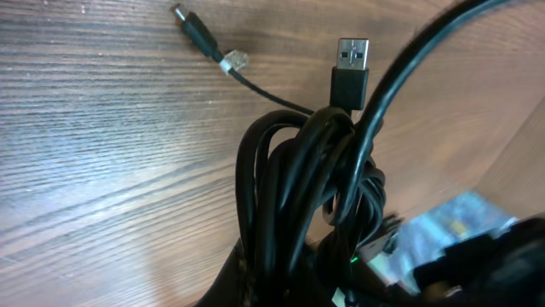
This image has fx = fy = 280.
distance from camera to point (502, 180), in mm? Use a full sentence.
Measured from the camera, point (502, 180) is 687 millimeters away.
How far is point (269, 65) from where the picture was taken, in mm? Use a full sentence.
The range from the camera to point (269, 65) is 189 millimeters.
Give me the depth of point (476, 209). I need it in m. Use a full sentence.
Relative to the camera, point (476, 209) sits at a depth of 0.743 meters.
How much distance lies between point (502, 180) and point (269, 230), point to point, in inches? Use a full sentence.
Between point (502, 180) and point (269, 230), the distance is 33.0 inches.
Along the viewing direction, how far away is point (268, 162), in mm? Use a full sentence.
The camera sees point (268, 162) at a depth of 87 millimeters.
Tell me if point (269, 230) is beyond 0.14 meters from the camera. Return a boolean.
False
